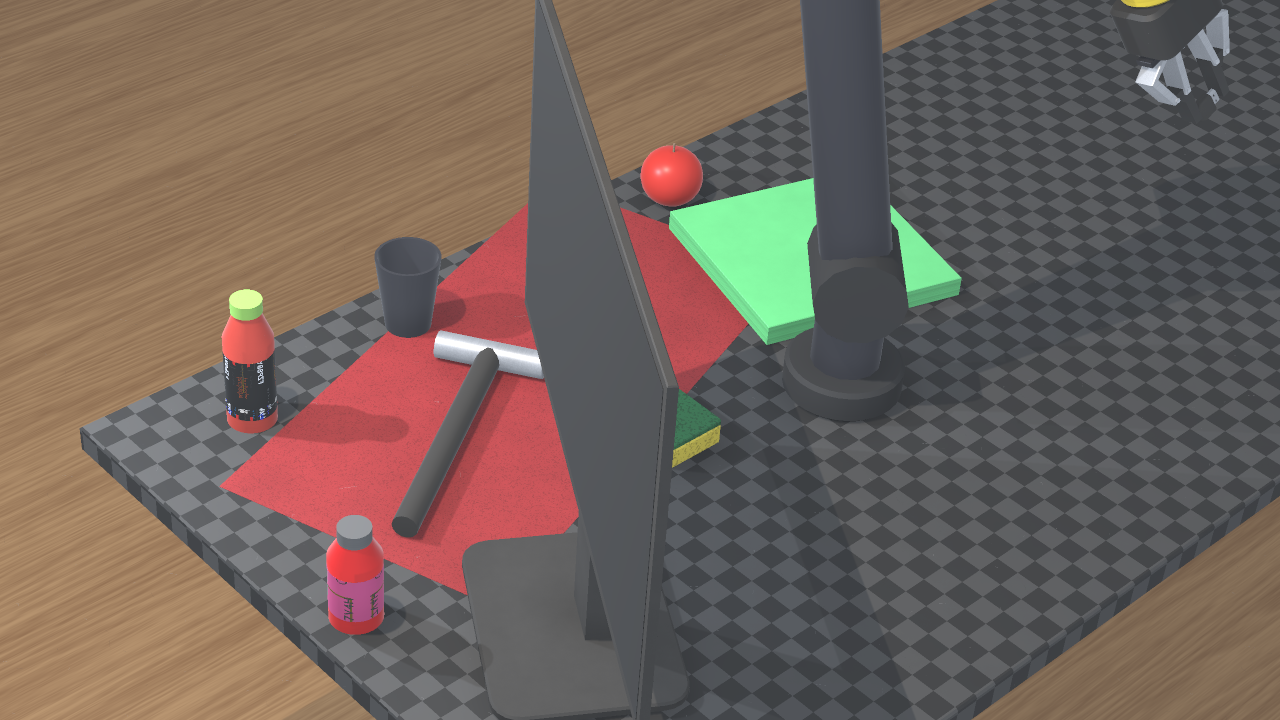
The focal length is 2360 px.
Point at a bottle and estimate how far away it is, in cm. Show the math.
Position in the image: (355, 577)
Endpoints: (327, 575), (383, 575)
Span in the image = 383 - 327 = 56 px
Physical span: about 4.7 cm
Distance from the camera = focal length * physical span / span in the image = 2360 * 4.7 / 56 = 198.1 cm
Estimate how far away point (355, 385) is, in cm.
228.4
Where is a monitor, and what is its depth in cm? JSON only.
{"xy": [602, 442], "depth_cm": 179.4}
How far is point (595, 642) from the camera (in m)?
2.01
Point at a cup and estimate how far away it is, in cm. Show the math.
Position in the image: (407, 284)
Endpoints: (404, 237), (420, 335)
Span in the image = sqrt((420 - 404)^2 + (335 - 237)^2) = 99 px
Physical span: about 9.8 cm
Distance from the camera = focal length * physical span / span in the image = 2360 * 9.8 / 99 = 233.6 cm
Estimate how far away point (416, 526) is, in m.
2.10
